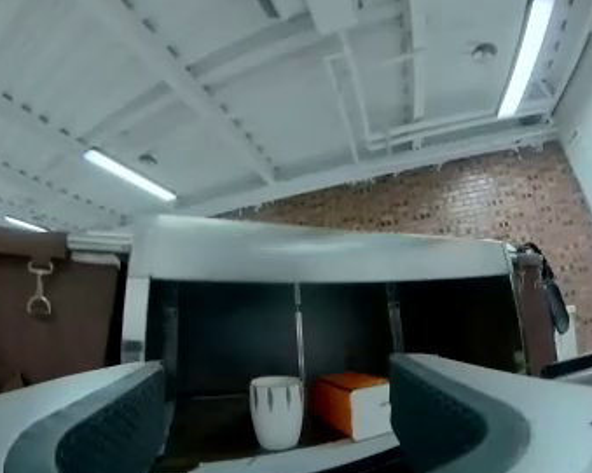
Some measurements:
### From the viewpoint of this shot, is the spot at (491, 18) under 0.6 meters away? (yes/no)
No

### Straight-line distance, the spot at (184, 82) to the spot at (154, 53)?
Approx. 0.35 meters

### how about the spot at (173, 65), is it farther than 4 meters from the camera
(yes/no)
No

